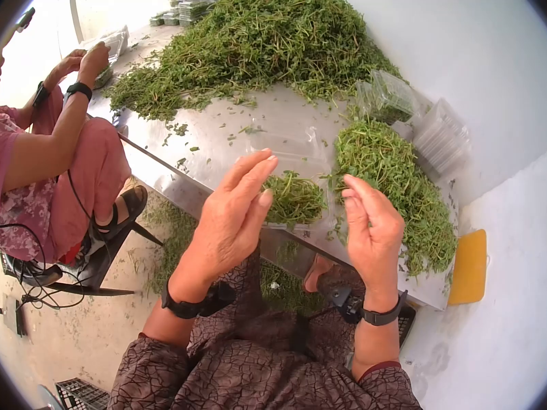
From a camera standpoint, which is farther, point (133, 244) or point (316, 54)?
point (133, 244)

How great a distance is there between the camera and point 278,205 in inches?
11.33

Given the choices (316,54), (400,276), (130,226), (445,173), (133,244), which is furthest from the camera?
(133,244)

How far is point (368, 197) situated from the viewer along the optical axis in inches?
8.22

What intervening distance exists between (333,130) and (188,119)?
0.986 feet

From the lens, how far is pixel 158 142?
0.335m

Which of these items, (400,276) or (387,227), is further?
(400,276)

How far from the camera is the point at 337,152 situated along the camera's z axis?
0.394 metres

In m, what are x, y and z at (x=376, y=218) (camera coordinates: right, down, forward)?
(0.106, 0.014, 0.200)

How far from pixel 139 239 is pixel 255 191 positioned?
3.516 feet

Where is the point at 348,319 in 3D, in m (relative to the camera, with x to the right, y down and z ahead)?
(0.106, 0.162, 0.253)

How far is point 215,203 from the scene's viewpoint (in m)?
0.197

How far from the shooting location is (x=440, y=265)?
32.6 centimetres

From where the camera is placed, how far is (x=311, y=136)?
0.383 meters

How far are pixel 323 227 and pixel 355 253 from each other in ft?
0.374

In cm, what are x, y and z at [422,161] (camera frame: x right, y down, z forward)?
(34.8, -10.2, 39.7)

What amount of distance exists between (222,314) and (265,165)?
13.58 inches

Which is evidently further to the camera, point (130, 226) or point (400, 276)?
point (130, 226)

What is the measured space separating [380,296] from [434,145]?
355mm

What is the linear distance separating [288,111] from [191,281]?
1.249 feet

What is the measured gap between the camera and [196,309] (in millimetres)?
231

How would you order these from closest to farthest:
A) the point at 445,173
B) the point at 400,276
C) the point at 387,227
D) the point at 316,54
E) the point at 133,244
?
the point at 387,227, the point at 400,276, the point at 445,173, the point at 316,54, the point at 133,244

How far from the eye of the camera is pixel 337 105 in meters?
0.458
